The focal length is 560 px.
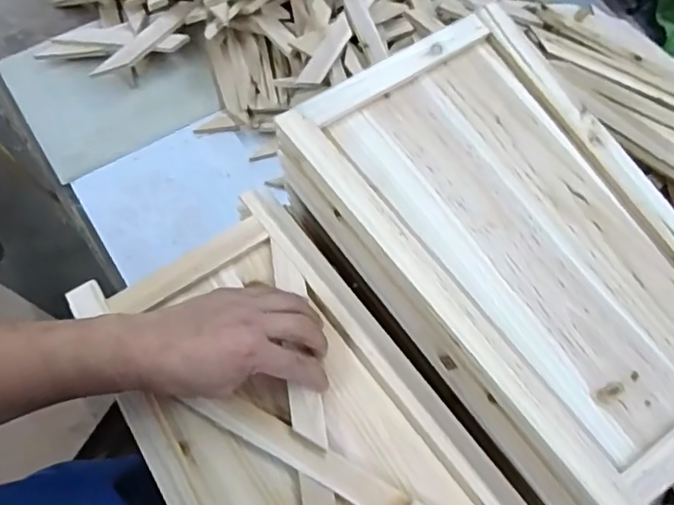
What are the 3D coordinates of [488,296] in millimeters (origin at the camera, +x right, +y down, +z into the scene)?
(126, 37, 455)

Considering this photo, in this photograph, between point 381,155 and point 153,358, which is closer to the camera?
point 153,358

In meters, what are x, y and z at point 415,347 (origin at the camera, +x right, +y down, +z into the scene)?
(0.076, 0.092, 0.533)

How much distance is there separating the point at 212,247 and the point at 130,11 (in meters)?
0.54

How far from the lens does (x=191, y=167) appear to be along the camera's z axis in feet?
2.76

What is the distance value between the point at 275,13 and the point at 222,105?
0.497 ft

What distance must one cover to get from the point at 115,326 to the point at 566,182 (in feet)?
1.31

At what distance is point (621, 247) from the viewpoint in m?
0.47

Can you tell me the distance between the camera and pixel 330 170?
0.50m

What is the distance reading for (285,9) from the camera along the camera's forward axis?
32.62 inches

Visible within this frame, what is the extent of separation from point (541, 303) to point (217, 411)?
284 mm

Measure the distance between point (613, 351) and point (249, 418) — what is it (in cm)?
30.5

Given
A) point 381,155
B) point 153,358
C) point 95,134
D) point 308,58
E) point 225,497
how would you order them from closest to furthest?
1. point 153,358
2. point 225,497
3. point 381,155
4. point 308,58
5. point 95,134

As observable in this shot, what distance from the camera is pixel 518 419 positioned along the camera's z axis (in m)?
0.43

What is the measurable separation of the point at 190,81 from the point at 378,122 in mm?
479

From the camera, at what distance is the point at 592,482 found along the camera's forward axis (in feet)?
1.30

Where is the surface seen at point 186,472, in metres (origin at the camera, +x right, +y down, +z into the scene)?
(-0.125, 0.185, 0.463)

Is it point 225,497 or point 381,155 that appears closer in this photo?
point 225,497

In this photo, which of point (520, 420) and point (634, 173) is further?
point (634, 173)

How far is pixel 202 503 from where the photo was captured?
1.490ft

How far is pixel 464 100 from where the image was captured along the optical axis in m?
0.53

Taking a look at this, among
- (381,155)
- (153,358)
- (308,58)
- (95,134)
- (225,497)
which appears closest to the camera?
(153,358)

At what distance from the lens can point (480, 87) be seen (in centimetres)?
54.0
